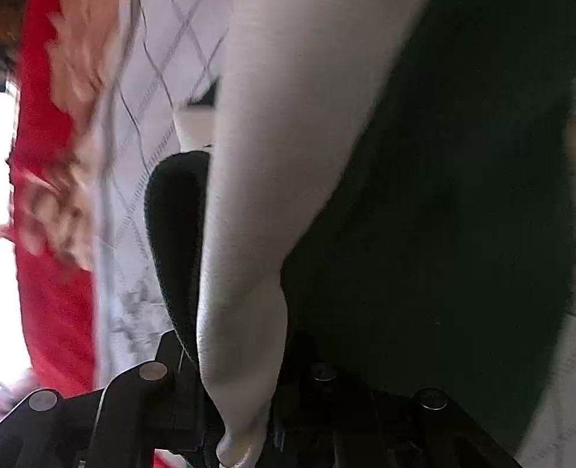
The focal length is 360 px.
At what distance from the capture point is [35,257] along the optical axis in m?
0.623

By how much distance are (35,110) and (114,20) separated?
0.290m

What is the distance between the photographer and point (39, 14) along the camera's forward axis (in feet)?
1.711

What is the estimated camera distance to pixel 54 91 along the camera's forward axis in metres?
0.529

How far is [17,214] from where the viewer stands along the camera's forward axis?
0.641 m

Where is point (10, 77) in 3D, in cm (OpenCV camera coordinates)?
(-116.0, -65.1, 108.5)

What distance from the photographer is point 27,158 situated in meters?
0.595

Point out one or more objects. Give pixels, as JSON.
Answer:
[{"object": "cream sleeve", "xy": [297, 74]}]

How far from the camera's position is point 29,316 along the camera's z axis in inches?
27.12

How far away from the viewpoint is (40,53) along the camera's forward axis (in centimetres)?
53.4

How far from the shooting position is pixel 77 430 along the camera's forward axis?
5.9 centimetres

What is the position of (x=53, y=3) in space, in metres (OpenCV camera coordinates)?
(-0.460, -0.466, 0.503)

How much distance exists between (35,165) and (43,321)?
1.146 ft
